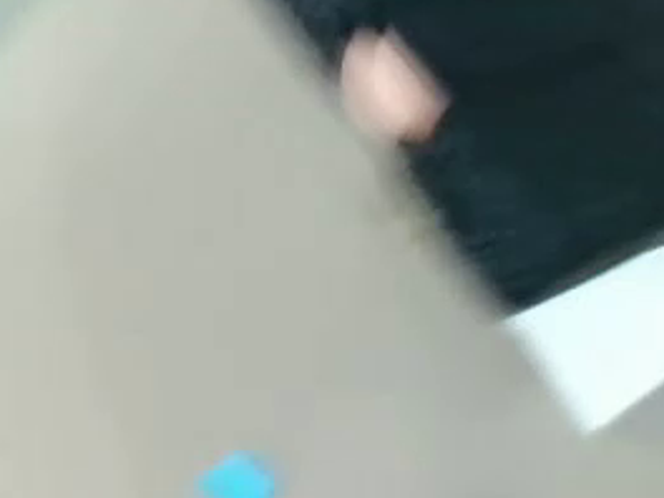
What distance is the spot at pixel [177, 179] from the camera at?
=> 12.8 in
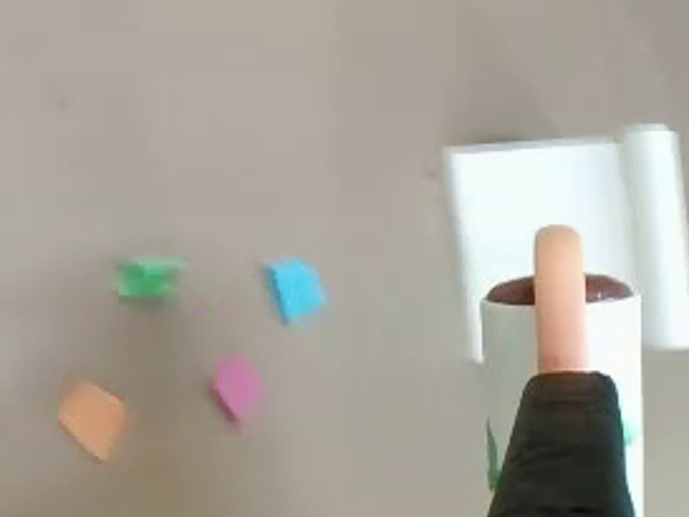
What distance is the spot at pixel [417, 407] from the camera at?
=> 15.8 in
